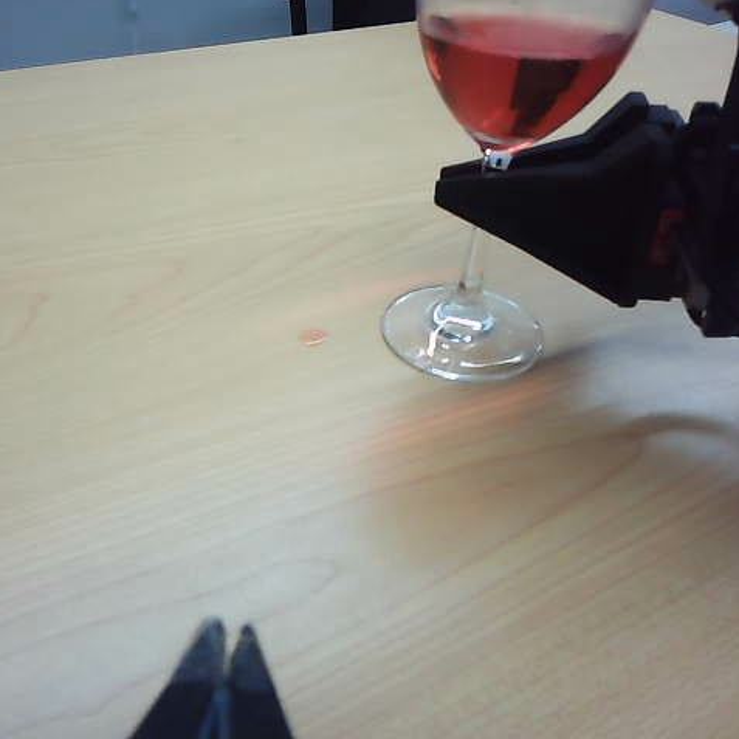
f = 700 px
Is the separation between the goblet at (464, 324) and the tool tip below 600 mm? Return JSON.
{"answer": true}
